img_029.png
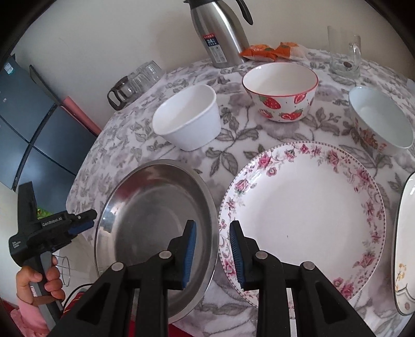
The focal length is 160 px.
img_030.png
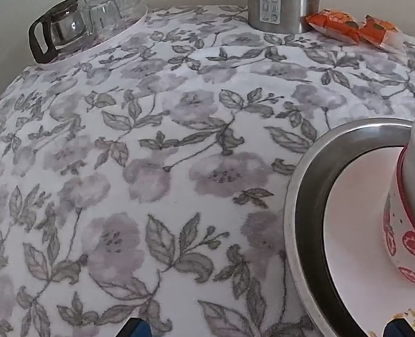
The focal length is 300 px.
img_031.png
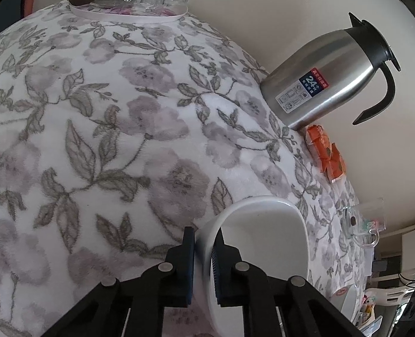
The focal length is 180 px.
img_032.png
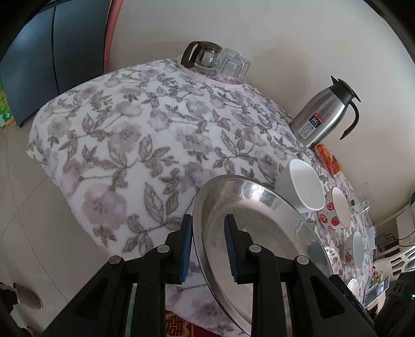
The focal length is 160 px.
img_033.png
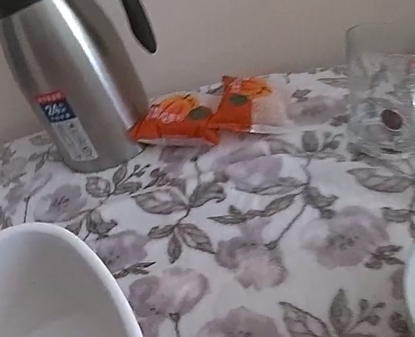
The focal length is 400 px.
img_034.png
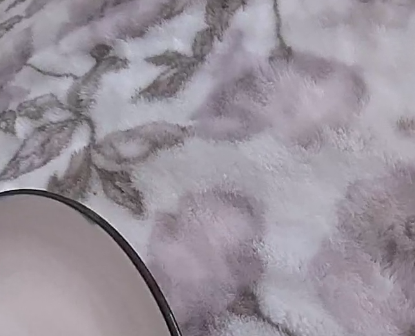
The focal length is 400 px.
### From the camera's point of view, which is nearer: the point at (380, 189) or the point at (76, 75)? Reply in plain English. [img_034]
It's the point at (380, 189).

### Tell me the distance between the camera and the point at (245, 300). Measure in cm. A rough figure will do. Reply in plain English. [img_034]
I'd say 12 centimeters.

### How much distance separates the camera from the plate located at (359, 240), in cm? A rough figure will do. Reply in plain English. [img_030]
17 centimeters, roughly.

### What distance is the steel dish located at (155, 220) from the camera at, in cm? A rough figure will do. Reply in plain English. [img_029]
I'd estimate 22 centimeters.

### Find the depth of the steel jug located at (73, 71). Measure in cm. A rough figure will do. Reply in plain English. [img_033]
About 39 centimeters.

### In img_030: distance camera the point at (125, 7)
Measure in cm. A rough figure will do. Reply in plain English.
I'd estimate 56 centimeters.

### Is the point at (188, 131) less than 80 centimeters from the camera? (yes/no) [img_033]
Yes

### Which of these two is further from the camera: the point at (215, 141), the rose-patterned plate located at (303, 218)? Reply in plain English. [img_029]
Farther: the point at (215, 141)

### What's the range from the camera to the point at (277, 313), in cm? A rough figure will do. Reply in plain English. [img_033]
28 centimeters or so.

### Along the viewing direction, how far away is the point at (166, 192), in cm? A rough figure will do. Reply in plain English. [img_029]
Around 23 centimeters.

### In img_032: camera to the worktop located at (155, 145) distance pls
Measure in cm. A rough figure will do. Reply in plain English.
The worktop located at (155, 145) sits about 26 centimeters away.

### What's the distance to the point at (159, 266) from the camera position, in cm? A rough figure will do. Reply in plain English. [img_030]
It's 24 centimeters away.

